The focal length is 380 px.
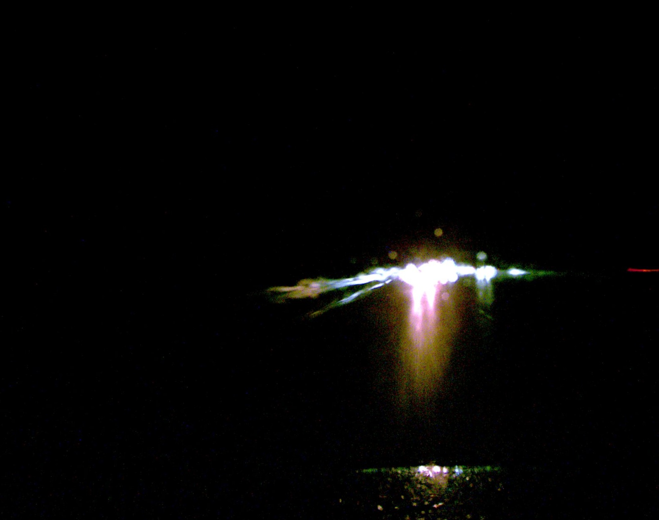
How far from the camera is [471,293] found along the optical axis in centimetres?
2087

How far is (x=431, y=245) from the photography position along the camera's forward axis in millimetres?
3064

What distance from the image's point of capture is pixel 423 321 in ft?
37.4

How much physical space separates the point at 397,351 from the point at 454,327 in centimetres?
294

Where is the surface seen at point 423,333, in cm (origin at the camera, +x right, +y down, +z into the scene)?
(235, 186, 938)

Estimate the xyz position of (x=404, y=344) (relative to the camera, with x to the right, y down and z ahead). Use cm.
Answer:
(163, 186, 825)

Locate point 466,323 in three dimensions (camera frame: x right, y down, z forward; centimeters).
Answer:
(388, 183, 1039)

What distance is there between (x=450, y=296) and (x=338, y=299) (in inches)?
238

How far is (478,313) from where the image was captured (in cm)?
1259

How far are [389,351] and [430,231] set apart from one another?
5.03m

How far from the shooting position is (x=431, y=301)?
1759cm

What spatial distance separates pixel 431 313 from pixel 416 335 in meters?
4.44

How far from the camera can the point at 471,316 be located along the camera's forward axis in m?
11.9

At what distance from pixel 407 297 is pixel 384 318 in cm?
827

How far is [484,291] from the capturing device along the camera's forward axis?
2229 centimetres

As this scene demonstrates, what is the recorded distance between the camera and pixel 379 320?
40.0 ft

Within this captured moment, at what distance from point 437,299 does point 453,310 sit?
515 centimetres

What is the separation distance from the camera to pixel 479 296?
61.9 feet
